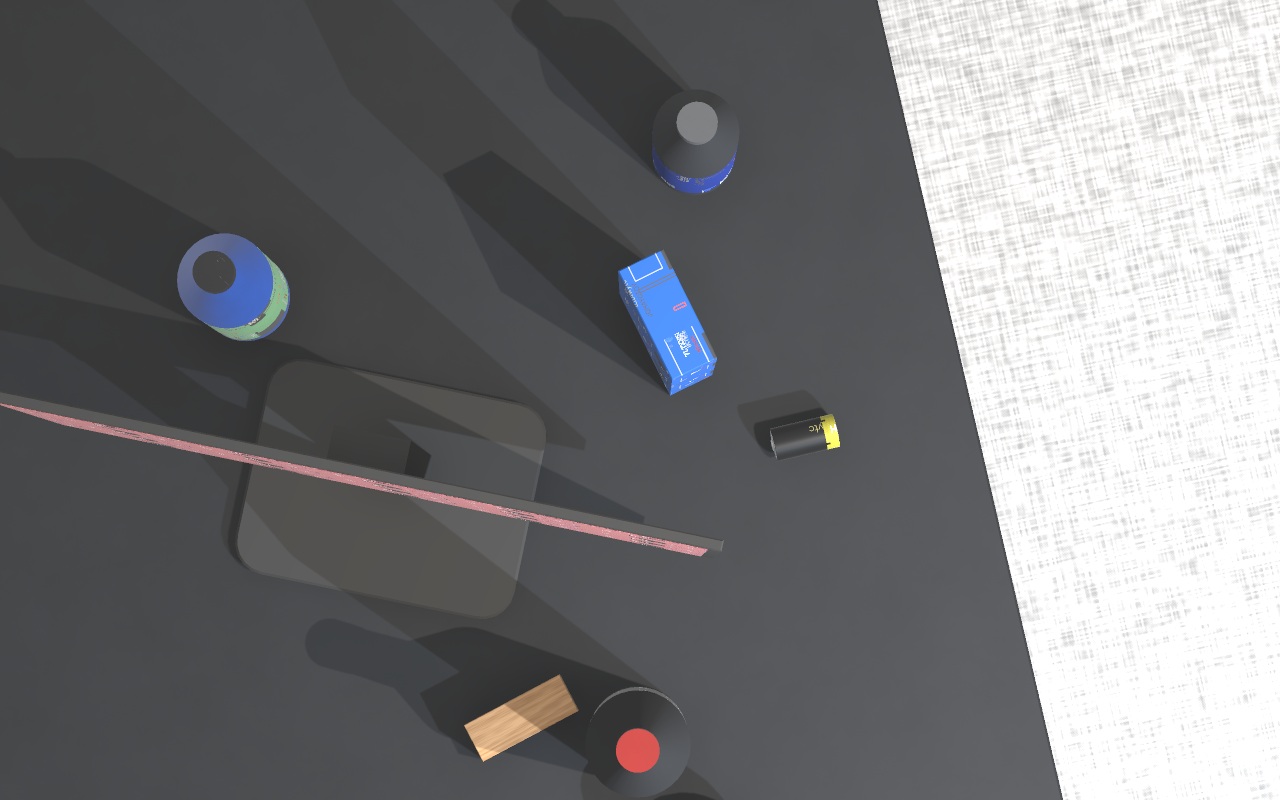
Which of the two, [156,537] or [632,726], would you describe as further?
[156,537]

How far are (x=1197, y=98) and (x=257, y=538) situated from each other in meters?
1.139

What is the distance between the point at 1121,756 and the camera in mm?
3380

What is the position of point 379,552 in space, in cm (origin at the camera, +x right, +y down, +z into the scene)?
(-20.1, 11.8, 274.5)

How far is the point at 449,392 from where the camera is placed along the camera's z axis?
2752 mm

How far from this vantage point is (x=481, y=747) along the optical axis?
8.916ft

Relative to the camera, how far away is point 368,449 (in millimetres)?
2479

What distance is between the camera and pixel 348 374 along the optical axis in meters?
2.753

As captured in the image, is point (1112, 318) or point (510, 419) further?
point (1112, 318)

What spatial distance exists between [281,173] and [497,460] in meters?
0.281

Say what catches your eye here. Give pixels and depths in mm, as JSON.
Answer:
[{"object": "battery", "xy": [804, 437], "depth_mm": 2734}, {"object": "block", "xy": [521, 717], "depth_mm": 2719}]

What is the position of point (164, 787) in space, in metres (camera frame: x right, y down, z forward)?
(-0.367, 0.299, 2.744)

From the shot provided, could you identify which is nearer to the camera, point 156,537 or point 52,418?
point 52,418

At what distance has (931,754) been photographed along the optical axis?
274.6 centimetres

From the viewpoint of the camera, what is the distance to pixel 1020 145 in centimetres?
341.4

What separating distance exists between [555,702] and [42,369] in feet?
1.562

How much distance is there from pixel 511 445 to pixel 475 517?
62 mm

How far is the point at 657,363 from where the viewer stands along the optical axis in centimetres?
269.3
